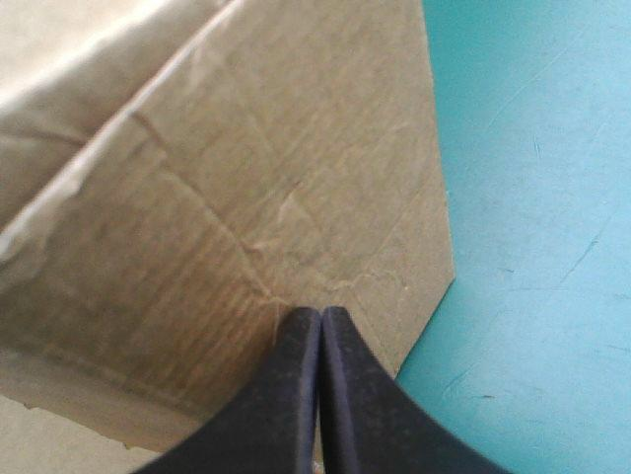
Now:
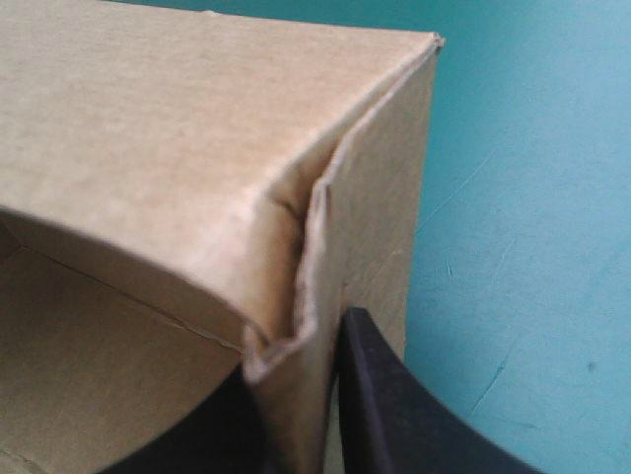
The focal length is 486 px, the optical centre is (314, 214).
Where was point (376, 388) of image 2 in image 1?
on the gripper
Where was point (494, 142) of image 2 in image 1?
[590, 15]
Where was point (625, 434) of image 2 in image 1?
out of view
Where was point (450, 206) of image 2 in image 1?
[539, 83]
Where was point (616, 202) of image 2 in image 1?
out of view
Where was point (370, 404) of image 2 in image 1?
on the gripper
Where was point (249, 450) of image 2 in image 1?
on the gripper
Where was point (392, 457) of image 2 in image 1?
on the gripper
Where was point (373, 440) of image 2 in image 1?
on the gripper
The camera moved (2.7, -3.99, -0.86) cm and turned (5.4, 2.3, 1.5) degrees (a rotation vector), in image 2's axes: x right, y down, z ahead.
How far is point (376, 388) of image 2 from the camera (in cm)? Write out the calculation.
Match in image 1: it moves with the camera, so can't triangulate
Depth ≈ 8.2 cm
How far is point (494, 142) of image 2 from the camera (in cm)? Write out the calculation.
Match in image 1: (590, 15)
Lens distortion: small
Corrected for the turn = (590, 15) rotated by (-5.4, -2.3, -1.5) degrees = (552, 64)
Disparity in y = 64 − 142 = -78 px
Pixels from centre = 64 − 214 = -150 px
Depth = (focal length × move down − pixels from centre × move ahead) ÷ disparity = (486 × (-3.99) − (-150) × (-0.86)) ÷ (-78) = (-1939.14 − 129) ÷ (-78) = -2068.14 ÷ (-78) = 26.5 cm
